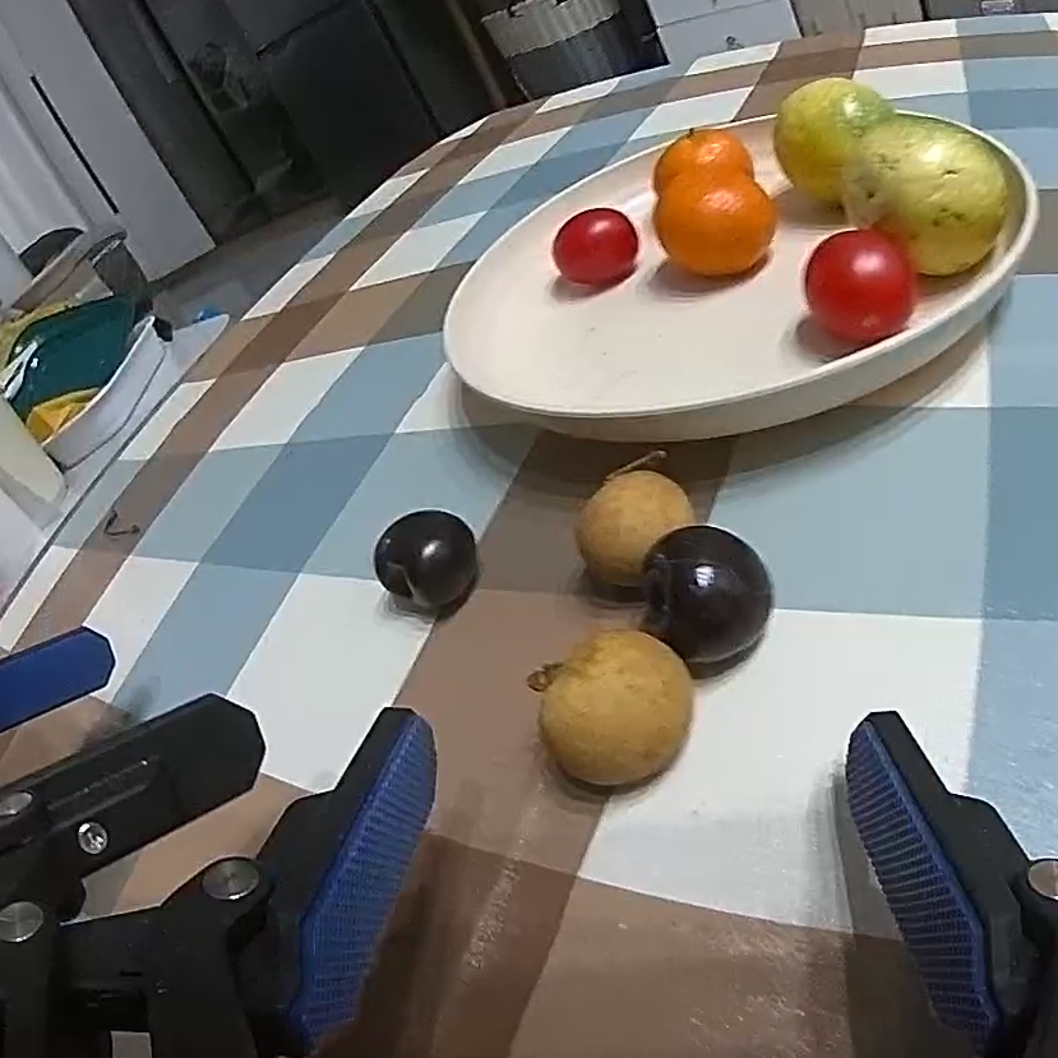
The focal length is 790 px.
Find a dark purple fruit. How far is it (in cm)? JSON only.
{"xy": [703, 577], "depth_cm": 15.7}
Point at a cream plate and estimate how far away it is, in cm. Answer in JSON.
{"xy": [647, 359], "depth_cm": 25.3}
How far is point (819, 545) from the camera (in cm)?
18.3
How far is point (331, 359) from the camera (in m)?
0.360
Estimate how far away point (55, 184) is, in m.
2.891
